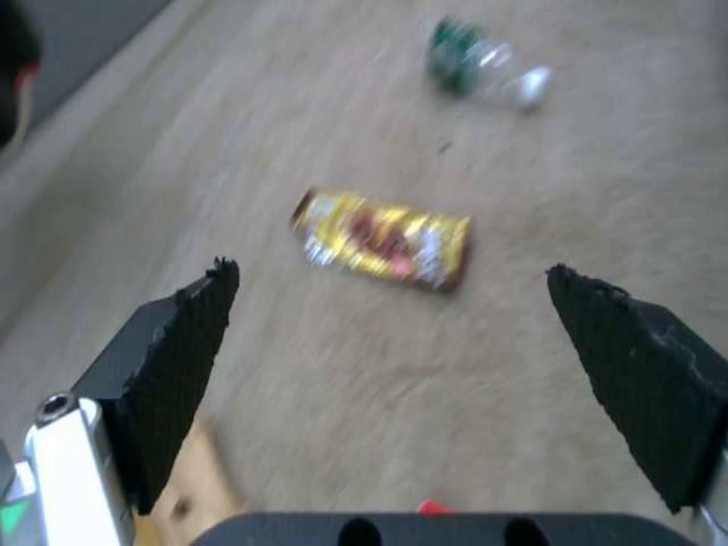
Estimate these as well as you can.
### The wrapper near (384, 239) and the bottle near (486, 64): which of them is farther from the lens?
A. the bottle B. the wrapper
A.

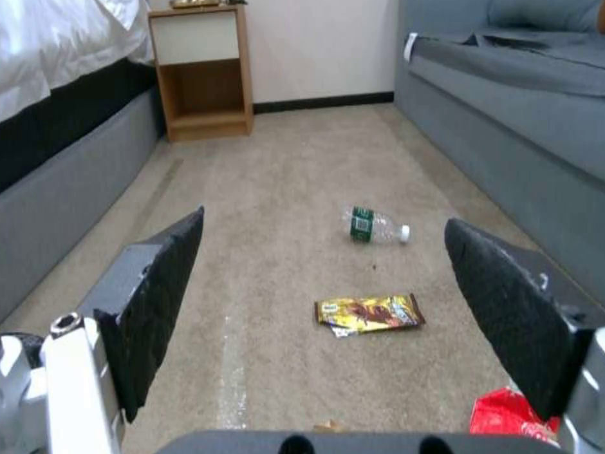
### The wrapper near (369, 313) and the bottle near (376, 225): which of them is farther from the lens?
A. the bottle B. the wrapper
A.

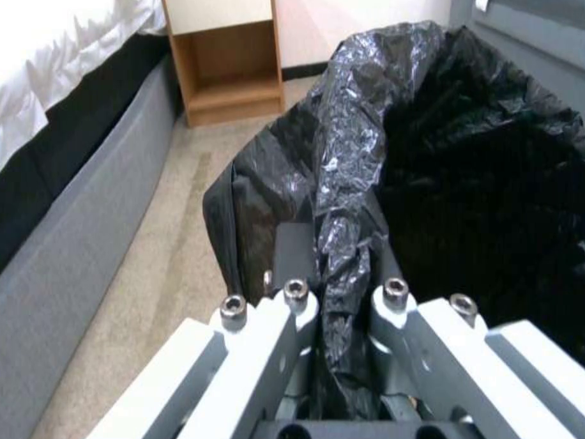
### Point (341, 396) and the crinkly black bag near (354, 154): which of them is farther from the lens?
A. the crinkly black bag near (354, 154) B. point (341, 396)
A.

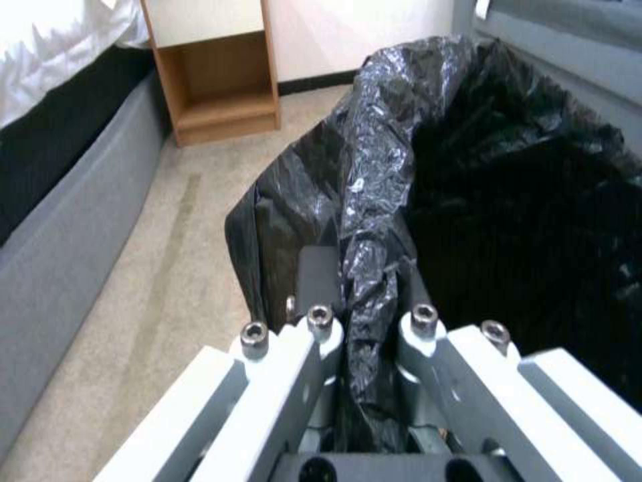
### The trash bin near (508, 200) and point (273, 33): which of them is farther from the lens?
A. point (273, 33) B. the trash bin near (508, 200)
A.

